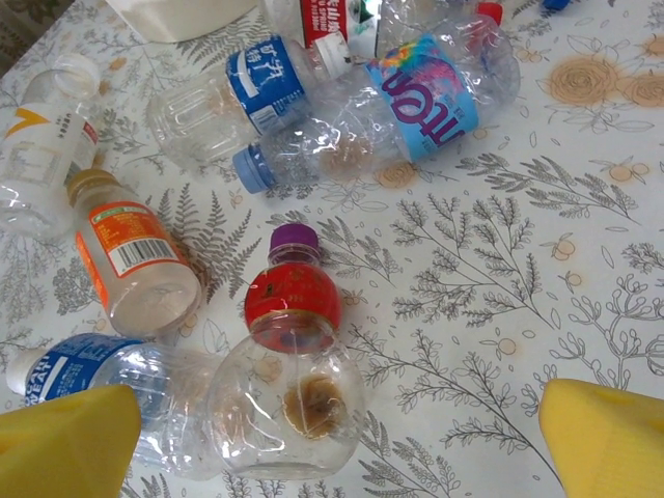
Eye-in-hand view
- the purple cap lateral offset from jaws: left: 0.026 m
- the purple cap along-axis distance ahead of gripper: 0.168 m
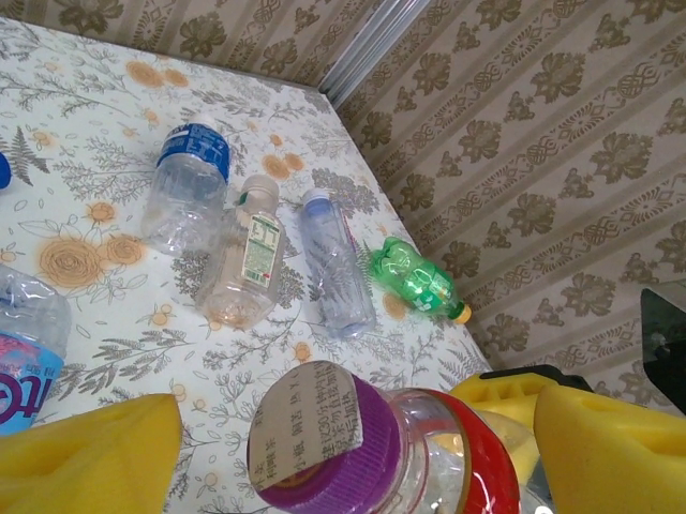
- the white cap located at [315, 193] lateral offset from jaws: left: 0.041 m
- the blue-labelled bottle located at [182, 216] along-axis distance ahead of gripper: 0.269 m
